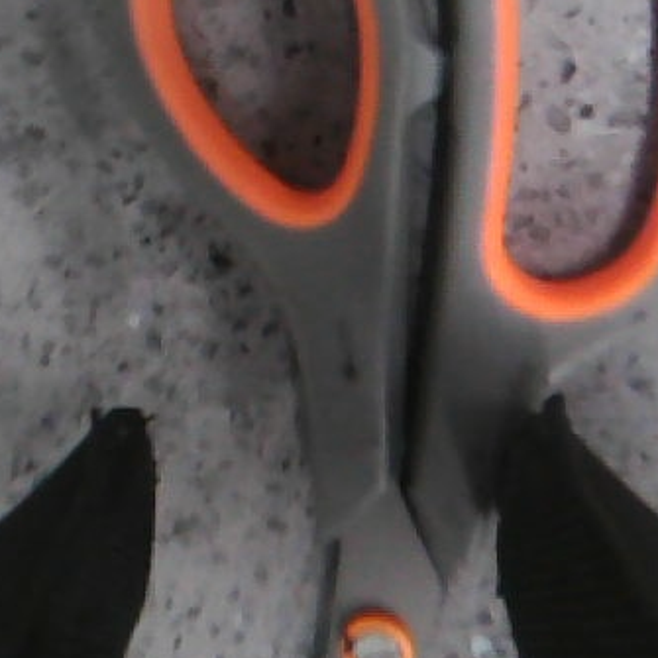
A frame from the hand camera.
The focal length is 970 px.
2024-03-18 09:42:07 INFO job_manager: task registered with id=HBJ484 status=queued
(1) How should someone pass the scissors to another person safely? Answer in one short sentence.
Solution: Keep the blades closed and offer the handles first.
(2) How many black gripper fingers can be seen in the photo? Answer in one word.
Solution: Two
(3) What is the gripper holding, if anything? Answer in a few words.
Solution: Nothing, its fingers are open
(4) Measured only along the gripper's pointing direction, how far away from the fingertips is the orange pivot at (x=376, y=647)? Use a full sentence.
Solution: Projected onto the approach axis, the distance from the fingertips to the orange pivot at (x=376, y=647) comes to 0.9 cm.
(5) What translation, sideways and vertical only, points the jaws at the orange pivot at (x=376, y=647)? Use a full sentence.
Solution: You point straight at the orange pivot at (x=376, y=647) after moving 0.7 cm right and 3.4 cm down.
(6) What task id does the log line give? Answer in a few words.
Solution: HBJ484
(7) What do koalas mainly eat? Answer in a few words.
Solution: Eucalyptus leaves
